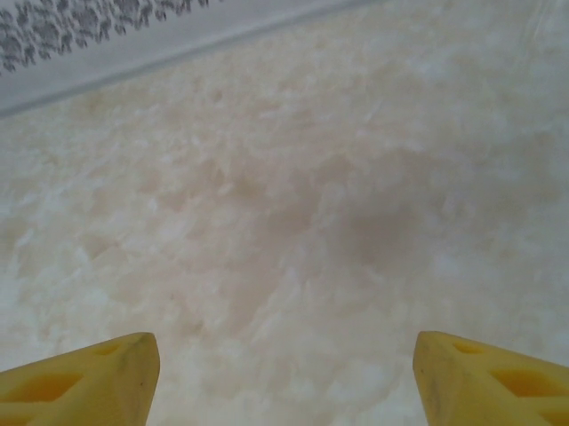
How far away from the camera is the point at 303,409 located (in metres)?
0.234

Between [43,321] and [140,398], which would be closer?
[140,398]

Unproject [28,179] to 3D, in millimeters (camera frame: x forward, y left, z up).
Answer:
(428, 318, 46)

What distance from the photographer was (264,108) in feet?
1.230

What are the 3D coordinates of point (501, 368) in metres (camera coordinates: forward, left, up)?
(0.069, -0.044, -0.031)

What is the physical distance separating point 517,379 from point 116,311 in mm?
313

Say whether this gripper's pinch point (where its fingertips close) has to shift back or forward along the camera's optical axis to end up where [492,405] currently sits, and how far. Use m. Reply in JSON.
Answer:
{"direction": "back", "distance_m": 0.033}

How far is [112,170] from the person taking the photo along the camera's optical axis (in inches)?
15.53

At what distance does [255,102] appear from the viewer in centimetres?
38.3

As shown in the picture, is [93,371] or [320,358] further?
[320,358]

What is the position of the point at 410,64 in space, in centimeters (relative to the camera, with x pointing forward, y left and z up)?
(35.0, -12.7, 15.4)

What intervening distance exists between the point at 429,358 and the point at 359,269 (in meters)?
0.186

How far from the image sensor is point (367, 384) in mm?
231

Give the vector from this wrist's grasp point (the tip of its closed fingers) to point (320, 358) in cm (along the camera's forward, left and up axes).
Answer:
(15.3, -2.5, -6.5)

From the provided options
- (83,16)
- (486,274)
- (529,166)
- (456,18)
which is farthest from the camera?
(83,16)

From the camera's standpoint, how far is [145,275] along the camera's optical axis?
318 mm

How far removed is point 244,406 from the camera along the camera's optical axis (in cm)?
24.4

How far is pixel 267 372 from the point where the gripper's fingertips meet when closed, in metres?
0.176

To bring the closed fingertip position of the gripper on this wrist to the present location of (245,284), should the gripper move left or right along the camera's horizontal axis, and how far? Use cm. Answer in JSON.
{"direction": "left", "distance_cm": 3.3}

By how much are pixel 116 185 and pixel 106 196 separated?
0.64 inches

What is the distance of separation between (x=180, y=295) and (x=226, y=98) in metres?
0.228

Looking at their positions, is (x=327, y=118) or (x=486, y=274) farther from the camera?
(x=327, y=118)

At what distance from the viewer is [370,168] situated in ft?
1.007

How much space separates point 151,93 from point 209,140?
0.133m

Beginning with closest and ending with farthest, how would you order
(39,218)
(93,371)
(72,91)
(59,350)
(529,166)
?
(93,371)
(529,166)
(59,350)
(39,218)
(72,91)

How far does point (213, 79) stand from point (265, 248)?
240mm

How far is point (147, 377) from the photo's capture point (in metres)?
0.087
